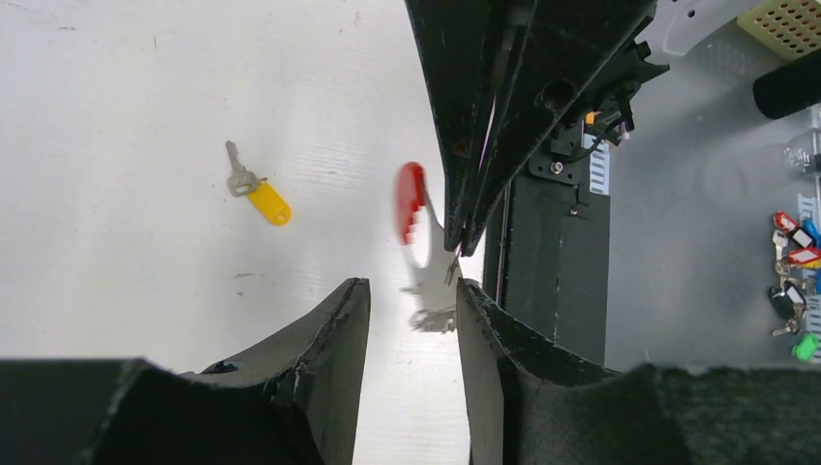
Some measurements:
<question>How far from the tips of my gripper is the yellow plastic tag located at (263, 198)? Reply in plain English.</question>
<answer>The yellow plastic tag located at (263, 198) is located 28.3 centimeters from the end effector's fingertips.</answer>
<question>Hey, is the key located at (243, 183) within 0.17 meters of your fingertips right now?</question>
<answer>no</answer>
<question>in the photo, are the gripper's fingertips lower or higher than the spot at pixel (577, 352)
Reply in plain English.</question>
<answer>In the photo, the gripper's fingertips appear higher than the spot at pixel (577, 352).</answer>
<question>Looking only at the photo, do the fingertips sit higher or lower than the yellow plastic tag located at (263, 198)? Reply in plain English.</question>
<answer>In the photo, the fingertips appear lower than the yellow plastic tag located at (263, 198).</answer>
